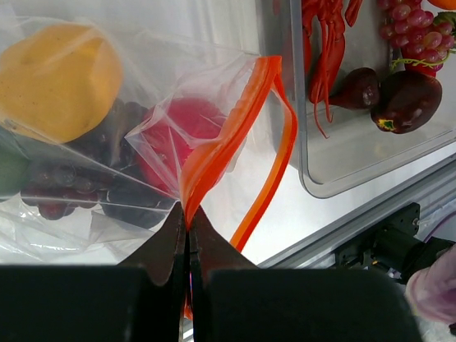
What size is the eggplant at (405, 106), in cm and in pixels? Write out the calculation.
True size ≈ 8.1 cm
Edges: (396, 133), (418, 72)
Size in the image = √((418 − 396)² + (133 − 72)²) = 65 px
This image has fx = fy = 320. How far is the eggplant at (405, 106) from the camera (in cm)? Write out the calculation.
Depth = focal length × true size ÷ size in the image = 320 × 8.1 ÷ 65 = 39.9 cm
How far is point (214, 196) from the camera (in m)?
0.397
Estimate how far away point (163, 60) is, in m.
0.320
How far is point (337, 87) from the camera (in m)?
0.418
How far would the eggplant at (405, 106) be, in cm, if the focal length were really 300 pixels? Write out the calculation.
Depth = focal length × true size ÷ size in the image = 300 × 8.1 ÷ 65 = 37.4 cm
